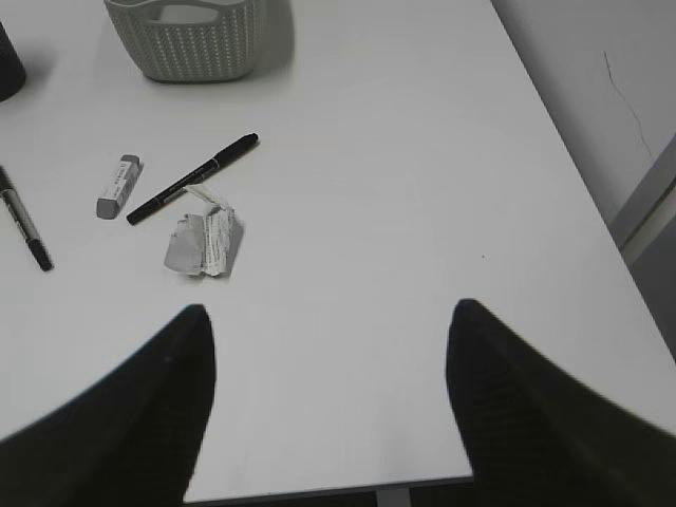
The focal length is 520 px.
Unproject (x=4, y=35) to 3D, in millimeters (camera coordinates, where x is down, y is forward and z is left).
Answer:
(-189, 495, 318)

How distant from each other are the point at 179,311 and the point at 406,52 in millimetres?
376

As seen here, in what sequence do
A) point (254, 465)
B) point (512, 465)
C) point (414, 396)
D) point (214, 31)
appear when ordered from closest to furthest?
point (512, 465), point (254, 465), point (414, 396), point (214, 31)

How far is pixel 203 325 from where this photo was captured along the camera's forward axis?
107mm

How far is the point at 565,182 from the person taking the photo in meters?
0.46

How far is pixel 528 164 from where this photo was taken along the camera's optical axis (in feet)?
1.55

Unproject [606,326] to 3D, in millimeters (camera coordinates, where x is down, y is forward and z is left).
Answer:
(66, 374, -191)

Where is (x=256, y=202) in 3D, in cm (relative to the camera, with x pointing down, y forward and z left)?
(-2.7, 43.7, 7.1)

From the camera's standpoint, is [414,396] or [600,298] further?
[600,298]

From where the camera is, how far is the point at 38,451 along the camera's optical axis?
0.07 m

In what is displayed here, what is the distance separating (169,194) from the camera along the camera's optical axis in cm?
43.2

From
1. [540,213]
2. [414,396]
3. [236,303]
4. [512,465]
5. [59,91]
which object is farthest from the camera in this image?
[59,91]

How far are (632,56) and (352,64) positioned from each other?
0.27 m

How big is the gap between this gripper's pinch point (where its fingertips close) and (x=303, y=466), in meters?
0.22

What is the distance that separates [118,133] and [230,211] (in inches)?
6.46

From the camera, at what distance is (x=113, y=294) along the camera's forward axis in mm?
380

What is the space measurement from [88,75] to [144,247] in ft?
0.79

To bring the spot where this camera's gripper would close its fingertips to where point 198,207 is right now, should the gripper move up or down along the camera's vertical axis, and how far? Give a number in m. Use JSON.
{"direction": "up", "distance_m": 0.048}

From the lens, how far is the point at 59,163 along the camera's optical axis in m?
0.46

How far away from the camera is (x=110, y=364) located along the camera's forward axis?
34.8 centimetres

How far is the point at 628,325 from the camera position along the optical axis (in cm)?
37.5

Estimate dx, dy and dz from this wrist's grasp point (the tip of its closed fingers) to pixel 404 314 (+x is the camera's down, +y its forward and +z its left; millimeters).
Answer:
(32, 255, -47)

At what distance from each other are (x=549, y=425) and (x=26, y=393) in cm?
35.7

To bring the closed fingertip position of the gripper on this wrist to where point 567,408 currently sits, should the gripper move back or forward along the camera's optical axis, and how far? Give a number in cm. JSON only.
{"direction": "back", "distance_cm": 4.5}

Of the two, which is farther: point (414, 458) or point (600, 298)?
point (600, 298)

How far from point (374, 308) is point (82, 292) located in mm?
213

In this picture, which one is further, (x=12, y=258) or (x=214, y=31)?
(x=214, y=31)
